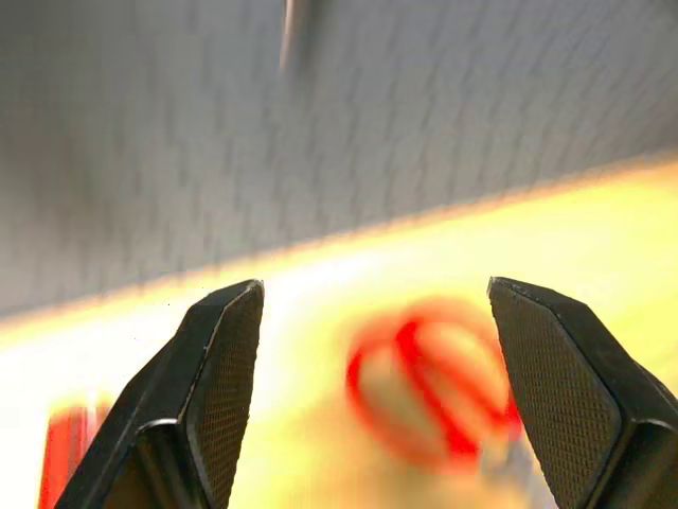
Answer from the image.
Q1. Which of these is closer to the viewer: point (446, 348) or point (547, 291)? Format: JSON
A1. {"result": "point (547, 291)"}

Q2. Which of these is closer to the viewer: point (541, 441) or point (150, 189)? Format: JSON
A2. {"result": "point (541, 441)"}

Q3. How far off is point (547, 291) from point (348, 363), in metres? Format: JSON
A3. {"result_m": 0.165}

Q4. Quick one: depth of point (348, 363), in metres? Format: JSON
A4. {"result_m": 0.238}

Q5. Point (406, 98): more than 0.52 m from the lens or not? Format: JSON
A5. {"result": false}

